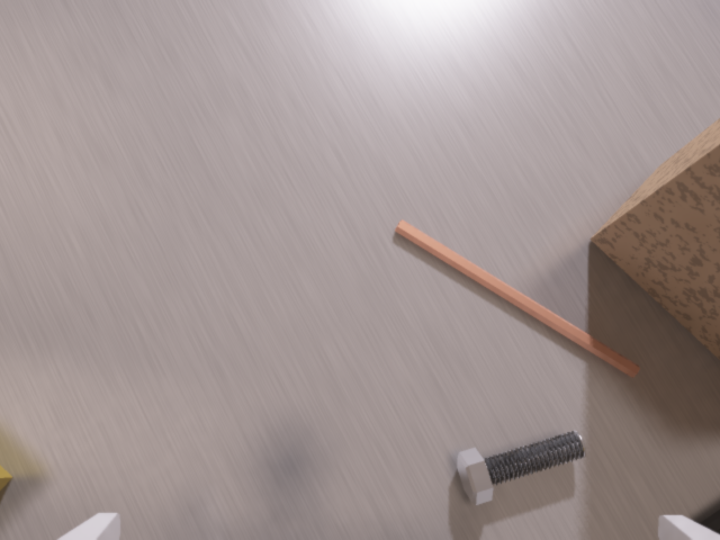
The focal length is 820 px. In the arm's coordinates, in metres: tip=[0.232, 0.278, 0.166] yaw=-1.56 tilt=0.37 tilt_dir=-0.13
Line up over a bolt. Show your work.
Bolt: at (515, 464)
Going straight down, the gripper lands at: (357, 503)
Offset right in the picture ~ 0.041 m
Offset up in the picture ~ 0.010 m
Picture right, in the arm's axes = (cos(yaw), sin(yaw)) = (cos(-1.56), sin(-1.56)) = (0.011, -1.000)
Picture up, in the arm's axes = (-sin(yaw), cos(yaw)) = (1.000, 0.011)
Move = offset right * picture right + offset up * picture up = 0.041 * (0.011, -1.000) + 0.010 * (1.000, 0.011) = (0.010, -0.041) m
Target = tip + move = (0.232, 0.278) + (0.010, -0.041) = (0.242, 0.237) m
Length of the move = sqrt(0.010**2 + (-0.041)**2) = 0.042 m
Lined up to begin with (within 0.02 m)? 0.042 >= 0.02, so no
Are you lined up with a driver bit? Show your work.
Driver bit: at (518, 298)
Going straight down, the gripper lands at: (357, 503)
Offset right in the picture ~ 0.046 m
Offset up in the picture ~ 0.057 m
Picture right, in the arm's axes = (cos(yaw), sin(yaw)) = (cos(-1.56), sin(-1.56)) = (0.011, -1.000)
Picture up, in the arm's axes = (-sin(yaw), cos(yaw)) = (1.000, 0.011)
Move = offset right * picture right + offset up * picture up = 0.046 * (0.011, -1.000) + 0.057 * (1.000, 0.011) = (0.058, -0.045) m
Target = tip + move = (0.232, 0.278) + (0.058, -0.045) = (0.290, 0.233) m
Length of the move = sqrt(0.058**2 + (-0.045)**2) = 0.073 m
Lined up (within 0.02 m)? 0.073 >= 0.02, so no
